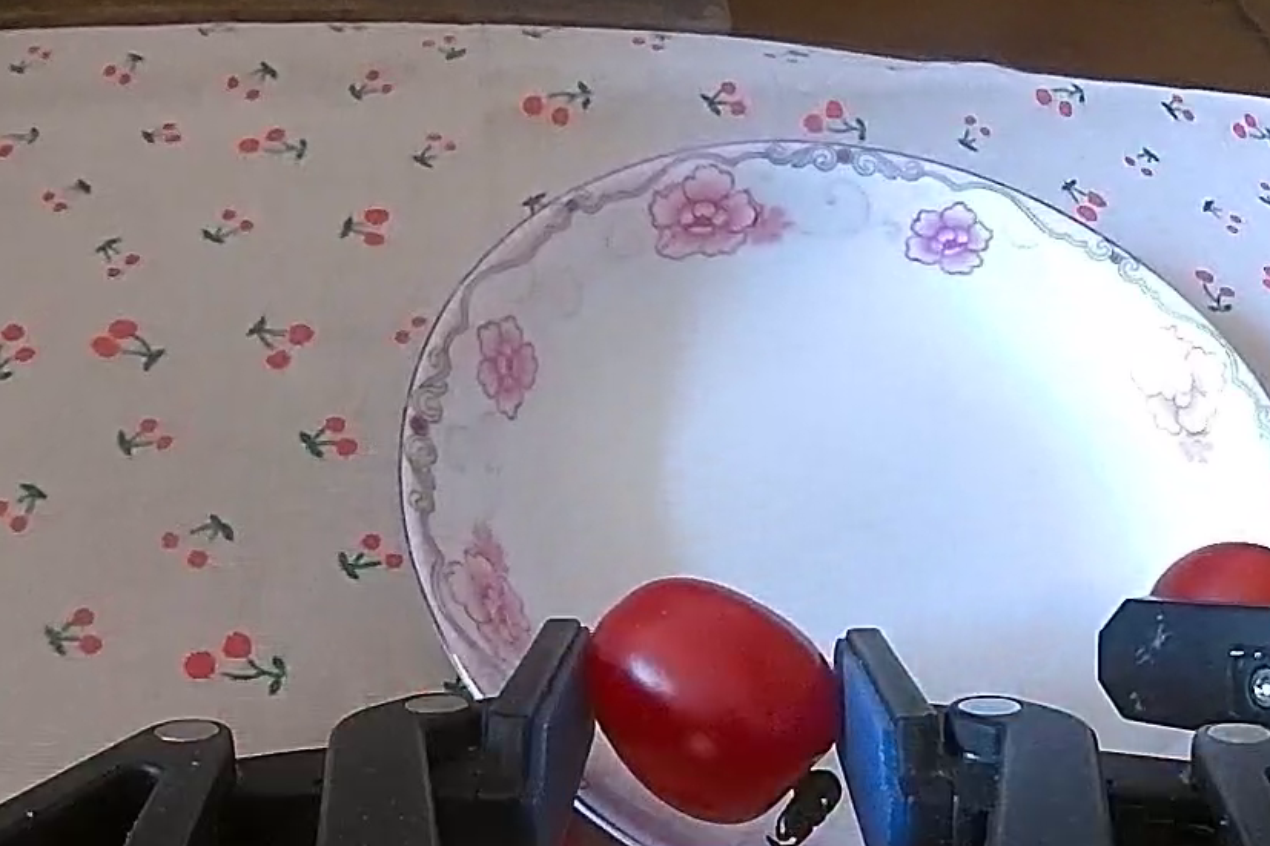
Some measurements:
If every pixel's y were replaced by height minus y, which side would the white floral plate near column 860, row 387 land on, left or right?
Right
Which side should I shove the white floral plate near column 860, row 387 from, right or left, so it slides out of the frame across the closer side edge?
Left
